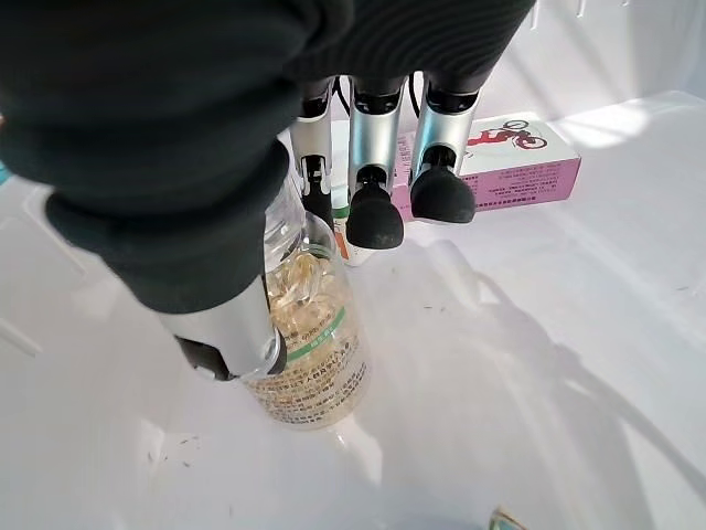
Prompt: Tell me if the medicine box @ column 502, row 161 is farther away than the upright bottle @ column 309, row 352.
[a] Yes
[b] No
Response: a

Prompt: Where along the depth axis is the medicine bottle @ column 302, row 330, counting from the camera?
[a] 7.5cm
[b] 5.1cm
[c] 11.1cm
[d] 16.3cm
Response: c

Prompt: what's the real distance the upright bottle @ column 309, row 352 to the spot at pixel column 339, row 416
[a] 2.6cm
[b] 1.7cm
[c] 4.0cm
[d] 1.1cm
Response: c

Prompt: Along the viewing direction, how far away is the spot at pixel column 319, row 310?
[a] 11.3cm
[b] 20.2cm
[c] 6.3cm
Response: a

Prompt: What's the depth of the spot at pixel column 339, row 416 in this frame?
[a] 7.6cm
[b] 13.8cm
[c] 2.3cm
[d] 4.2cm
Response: b

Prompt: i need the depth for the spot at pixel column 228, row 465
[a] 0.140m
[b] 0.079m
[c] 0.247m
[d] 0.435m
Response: a

